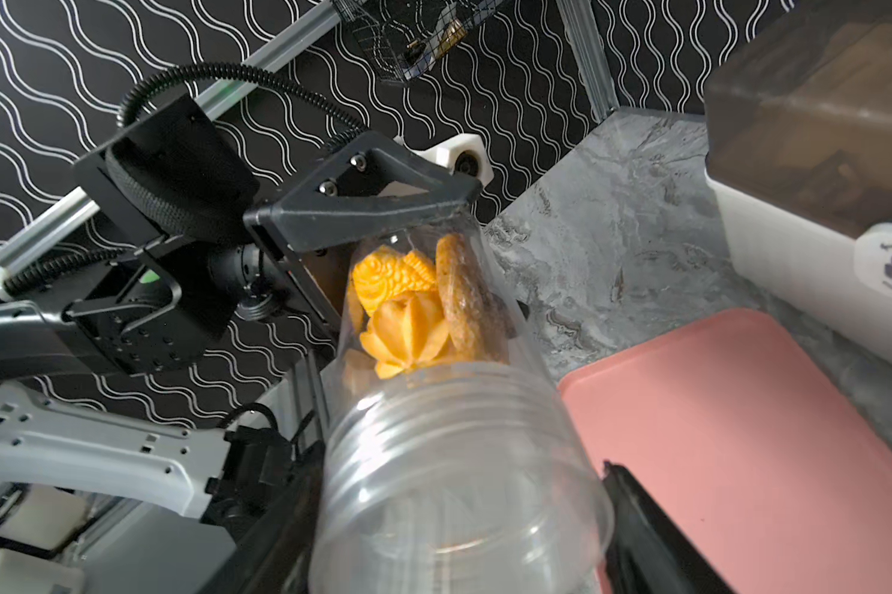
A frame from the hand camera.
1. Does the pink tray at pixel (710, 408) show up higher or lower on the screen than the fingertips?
Higher.
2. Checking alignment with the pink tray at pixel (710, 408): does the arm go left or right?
Right.
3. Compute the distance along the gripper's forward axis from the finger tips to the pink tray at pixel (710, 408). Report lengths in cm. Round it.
21 centimeters.
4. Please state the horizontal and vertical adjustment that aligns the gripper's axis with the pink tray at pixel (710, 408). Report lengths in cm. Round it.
Right 21 centimeters, then down 18 centimeters.
